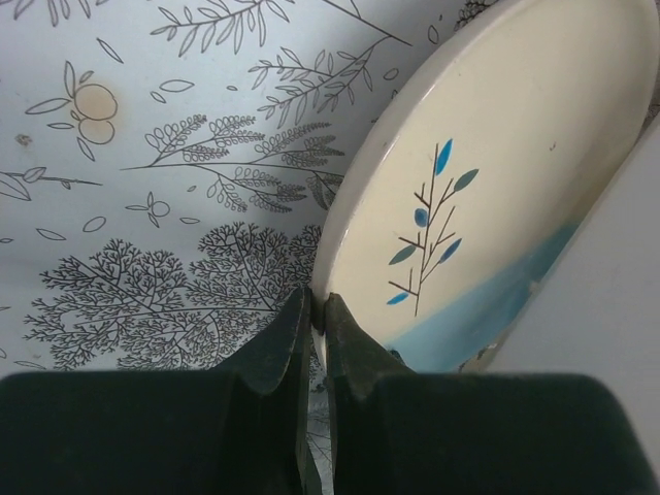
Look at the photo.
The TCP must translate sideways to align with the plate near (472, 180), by 63 millimetres right.
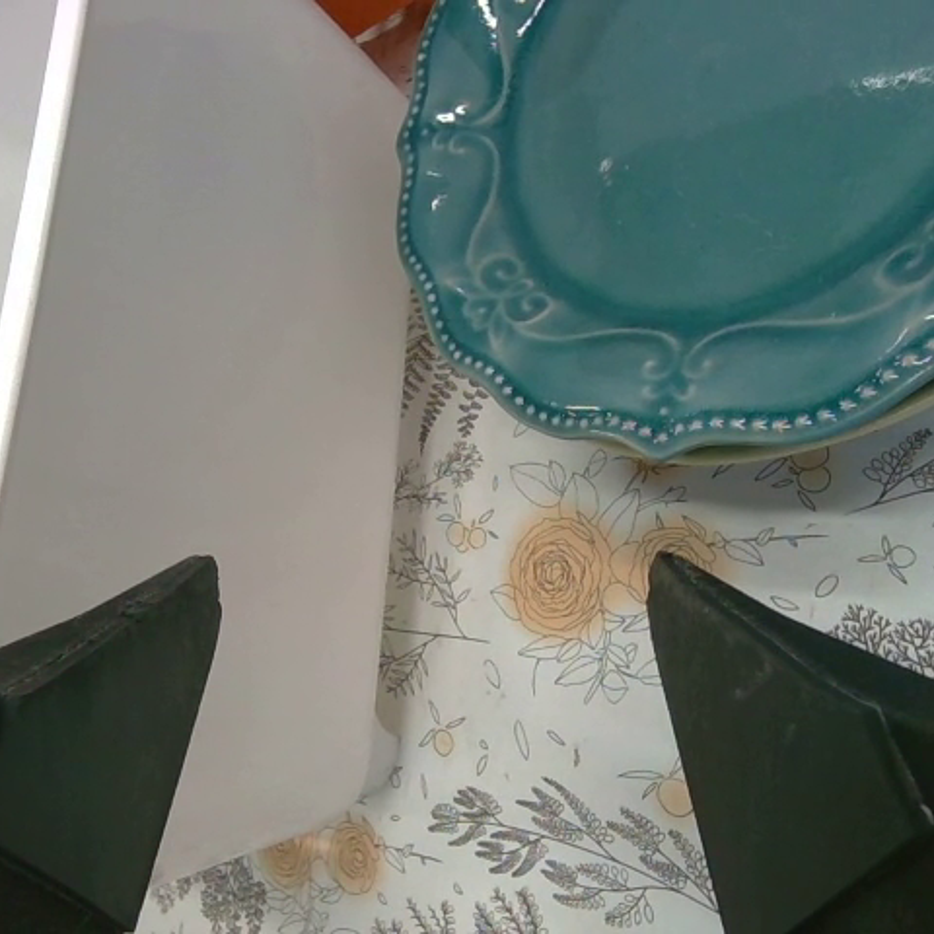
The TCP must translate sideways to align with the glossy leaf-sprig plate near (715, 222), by 70 millimetres right.
